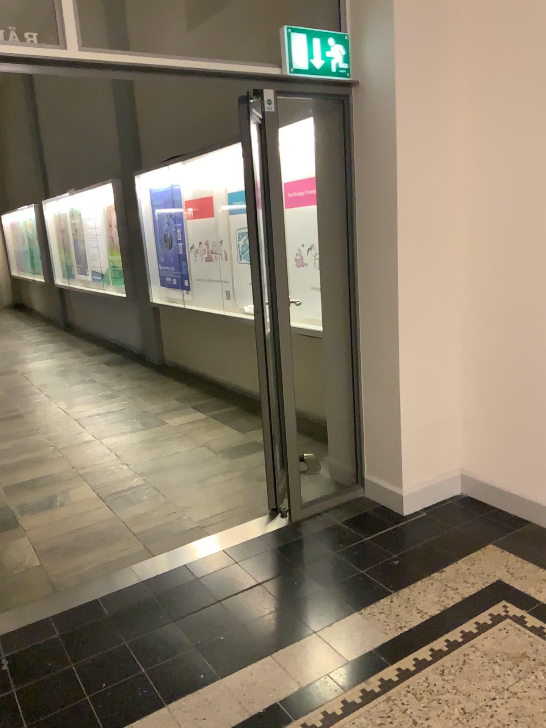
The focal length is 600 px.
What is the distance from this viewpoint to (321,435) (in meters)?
4.25

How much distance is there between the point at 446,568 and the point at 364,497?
794mm

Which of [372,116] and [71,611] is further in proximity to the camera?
[372,116]

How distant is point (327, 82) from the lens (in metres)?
2.84

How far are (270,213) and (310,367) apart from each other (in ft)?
5.86

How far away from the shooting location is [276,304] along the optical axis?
2.89 metres

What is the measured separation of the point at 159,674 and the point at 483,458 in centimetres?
195

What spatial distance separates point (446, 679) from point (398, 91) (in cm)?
241

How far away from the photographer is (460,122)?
9.62ft

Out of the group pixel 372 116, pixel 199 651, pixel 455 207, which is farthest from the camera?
pixel 455 207

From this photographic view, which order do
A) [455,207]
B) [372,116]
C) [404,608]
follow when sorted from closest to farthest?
[404,608], [372,116], [455,207]

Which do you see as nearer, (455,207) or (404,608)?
(404,608)

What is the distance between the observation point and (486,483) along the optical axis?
10.4 feet

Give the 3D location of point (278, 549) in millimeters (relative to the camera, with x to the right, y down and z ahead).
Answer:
(33, 919, 2846)

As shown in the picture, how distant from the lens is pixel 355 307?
10.6ft

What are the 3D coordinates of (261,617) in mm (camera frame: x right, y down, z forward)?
(-40, 1029, 2354)

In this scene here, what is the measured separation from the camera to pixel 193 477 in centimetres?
376

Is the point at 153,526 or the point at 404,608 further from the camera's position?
the point at 153,526

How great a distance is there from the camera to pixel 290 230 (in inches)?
165

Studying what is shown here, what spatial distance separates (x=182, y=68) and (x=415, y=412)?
76.9 inches

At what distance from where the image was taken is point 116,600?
2.53m

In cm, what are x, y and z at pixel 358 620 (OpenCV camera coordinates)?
(33, 102, 230)

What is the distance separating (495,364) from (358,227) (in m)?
0.98
